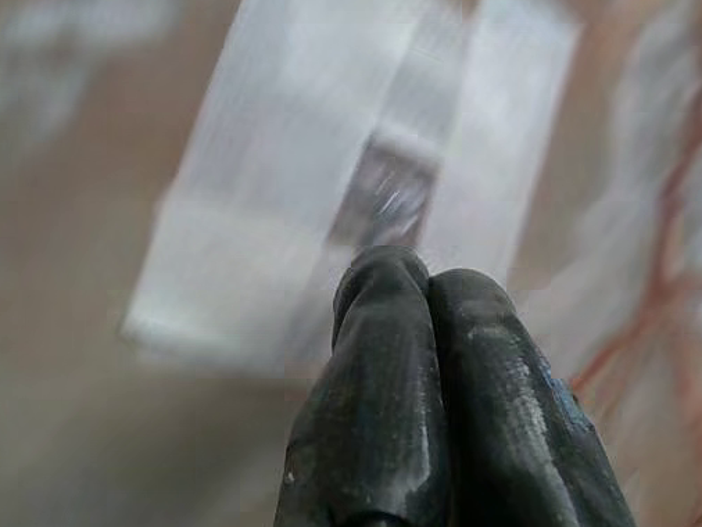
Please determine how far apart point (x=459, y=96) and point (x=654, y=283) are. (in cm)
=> approximately 11.2 cm
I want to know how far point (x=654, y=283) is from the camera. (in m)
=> approximately 0.195 m
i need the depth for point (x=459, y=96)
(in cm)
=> approximately 13.6 cm
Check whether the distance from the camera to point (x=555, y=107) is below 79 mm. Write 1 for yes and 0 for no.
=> 0
